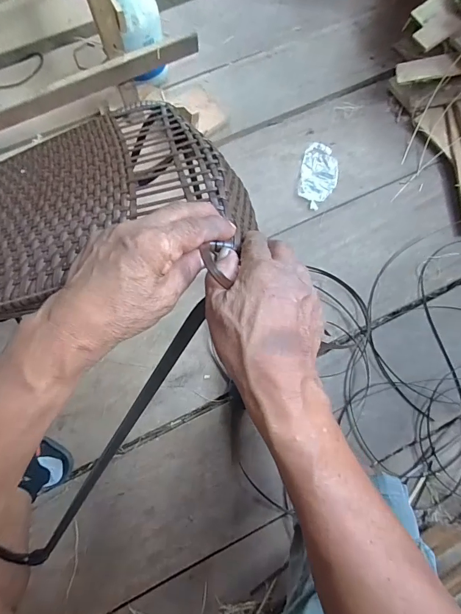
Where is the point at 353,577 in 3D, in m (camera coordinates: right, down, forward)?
(0.071, 0.156, 0.208)

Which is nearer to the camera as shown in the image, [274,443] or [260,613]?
[274,443]

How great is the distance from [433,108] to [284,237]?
1.817ft

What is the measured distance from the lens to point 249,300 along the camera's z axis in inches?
9.24

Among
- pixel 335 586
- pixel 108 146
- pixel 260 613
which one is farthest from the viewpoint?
pixel 260 613

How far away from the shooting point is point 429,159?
0.986 meters

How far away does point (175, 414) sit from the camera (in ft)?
2.693

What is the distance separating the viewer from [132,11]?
879mm

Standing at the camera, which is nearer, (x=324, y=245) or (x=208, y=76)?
(x=324, y=245)

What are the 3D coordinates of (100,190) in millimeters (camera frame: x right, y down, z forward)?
(-137, -123, 383)

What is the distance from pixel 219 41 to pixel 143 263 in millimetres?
1189

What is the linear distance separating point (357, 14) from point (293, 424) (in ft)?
4.587

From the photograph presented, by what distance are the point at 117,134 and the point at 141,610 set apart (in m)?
0.862

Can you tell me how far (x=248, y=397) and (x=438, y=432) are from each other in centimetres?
75.7

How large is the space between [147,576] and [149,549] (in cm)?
4.9

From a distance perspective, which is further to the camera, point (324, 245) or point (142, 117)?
point (324, 245)

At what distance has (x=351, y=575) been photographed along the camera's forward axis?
0.209m

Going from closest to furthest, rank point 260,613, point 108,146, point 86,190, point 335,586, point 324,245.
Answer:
point 335,586 < point 86,190 < point 108,146 < point 260,613 < point 324,245

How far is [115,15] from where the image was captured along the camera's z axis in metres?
0.764

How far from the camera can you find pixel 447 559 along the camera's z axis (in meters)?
0.583

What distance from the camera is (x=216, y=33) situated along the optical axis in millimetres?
1124

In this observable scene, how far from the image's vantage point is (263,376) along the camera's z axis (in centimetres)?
22.6

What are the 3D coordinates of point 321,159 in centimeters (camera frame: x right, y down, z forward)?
(24.8, -40.4, 99.4)
